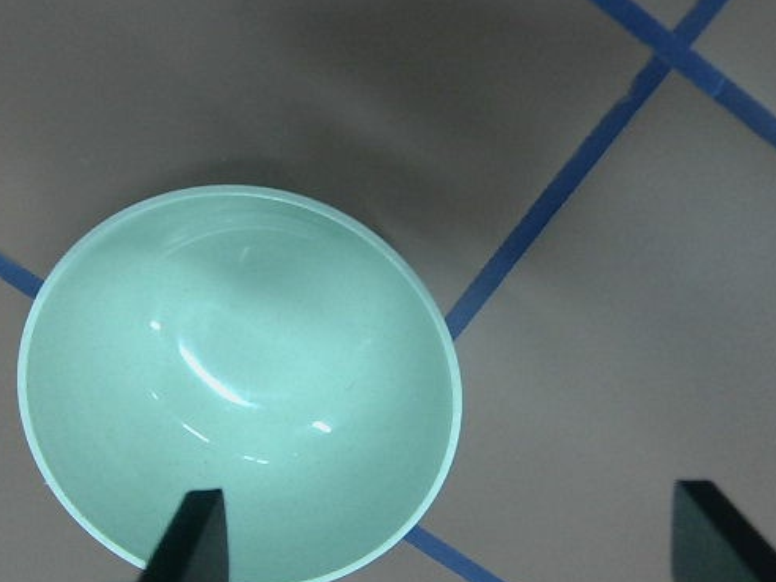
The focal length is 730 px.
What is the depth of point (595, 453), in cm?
32.0
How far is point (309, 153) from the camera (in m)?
0.29
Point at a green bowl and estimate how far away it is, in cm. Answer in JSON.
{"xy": [231, 338], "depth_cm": 29.6}
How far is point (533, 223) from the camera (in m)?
0.30
